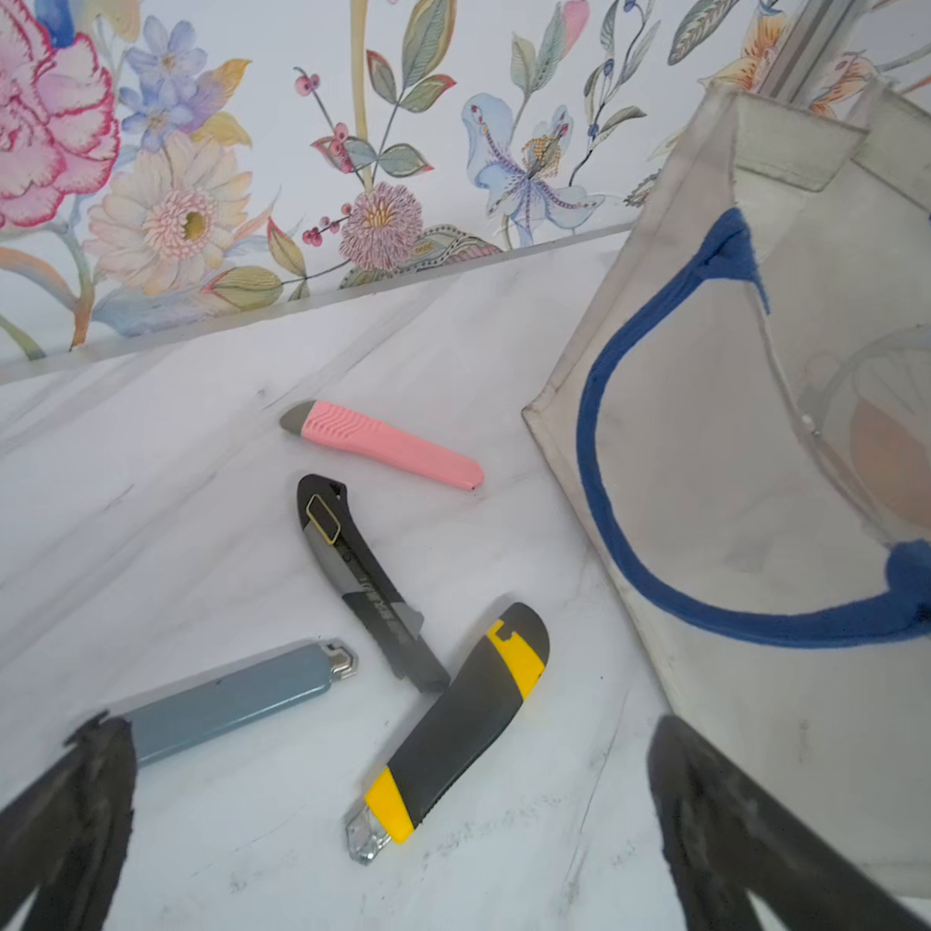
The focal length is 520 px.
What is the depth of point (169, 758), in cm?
28.2
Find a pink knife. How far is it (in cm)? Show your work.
Position in the image: (321, 421)
Opposite edges: (286, 412), (482, 472)
Apparent size = √((482 − 286)² + (472 − 412)²) = 205 px
Actual size ≈ 15.6 cm
Distance from the camera = focal length × actual size / apparent size = 520 × 15.6 / 205 = 39.6 cm
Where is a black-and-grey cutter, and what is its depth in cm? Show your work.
Position in the image: (394, 622)
Opposite edges: (304, 477), (431, 692)
Apparent size = √((431 − 304)² + (692 − 477)²) = 250 px
Actual size ≈ 15.3 cm
Distance from the camera = focal length × actual size / apparent size = 520 × 15.3 / 250 = 31.8 cm
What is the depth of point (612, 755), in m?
0.307
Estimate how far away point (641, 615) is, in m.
0.353
